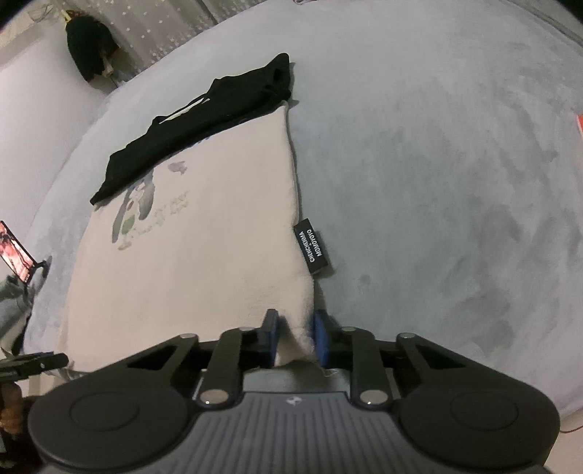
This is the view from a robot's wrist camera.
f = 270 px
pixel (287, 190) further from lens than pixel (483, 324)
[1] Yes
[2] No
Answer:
[1] Yes
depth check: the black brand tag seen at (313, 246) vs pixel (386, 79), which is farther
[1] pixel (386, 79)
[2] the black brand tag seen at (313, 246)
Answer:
[1] pixel (386, 79)
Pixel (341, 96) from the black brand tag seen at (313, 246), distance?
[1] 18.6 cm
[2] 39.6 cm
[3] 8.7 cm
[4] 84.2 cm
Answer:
[1] 18.6 cm
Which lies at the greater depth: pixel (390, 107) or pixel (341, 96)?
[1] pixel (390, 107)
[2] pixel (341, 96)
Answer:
[2] pixel (341, 96)
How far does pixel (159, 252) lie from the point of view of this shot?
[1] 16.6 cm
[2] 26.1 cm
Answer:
[2] 26.1 cm
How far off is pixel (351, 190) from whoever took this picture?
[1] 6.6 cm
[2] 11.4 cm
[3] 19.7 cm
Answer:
[3] 19.7 cm
